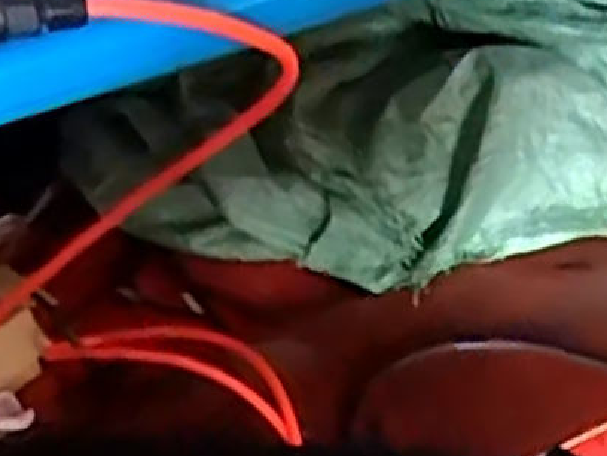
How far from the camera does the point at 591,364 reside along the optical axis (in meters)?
1.039

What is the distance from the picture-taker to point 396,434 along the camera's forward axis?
3.299ft

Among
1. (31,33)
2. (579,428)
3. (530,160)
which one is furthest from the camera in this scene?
(530,160)

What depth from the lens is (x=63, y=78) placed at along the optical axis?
21.56 inches

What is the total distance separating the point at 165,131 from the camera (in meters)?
1.075

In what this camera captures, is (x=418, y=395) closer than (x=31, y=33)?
No

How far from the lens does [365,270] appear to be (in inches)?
43.08

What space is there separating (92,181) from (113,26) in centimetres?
59.8

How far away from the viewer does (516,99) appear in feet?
3.534

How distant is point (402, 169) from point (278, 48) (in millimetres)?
519

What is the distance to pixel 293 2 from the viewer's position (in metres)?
0.598

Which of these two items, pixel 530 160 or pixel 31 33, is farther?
pixel 530 160

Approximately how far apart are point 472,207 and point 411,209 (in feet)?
0.188

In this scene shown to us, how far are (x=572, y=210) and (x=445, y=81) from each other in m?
0.176

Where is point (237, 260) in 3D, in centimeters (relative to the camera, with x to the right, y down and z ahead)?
(-6.3, 3.0, 111.4)

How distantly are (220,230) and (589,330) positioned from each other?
0.355m

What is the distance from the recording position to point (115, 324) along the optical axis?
41.95 inches

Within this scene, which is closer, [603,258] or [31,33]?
[31,33]

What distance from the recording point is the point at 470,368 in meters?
1.023

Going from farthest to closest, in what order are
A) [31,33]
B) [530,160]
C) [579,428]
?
[530,160], [579,428], [31,33]

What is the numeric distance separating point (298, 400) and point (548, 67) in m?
0.389

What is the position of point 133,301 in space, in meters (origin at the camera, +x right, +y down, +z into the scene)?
(-0.157, 0.068, 1.082)

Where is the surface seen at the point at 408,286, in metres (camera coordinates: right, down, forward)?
(0.098, 0.055, 1.085)
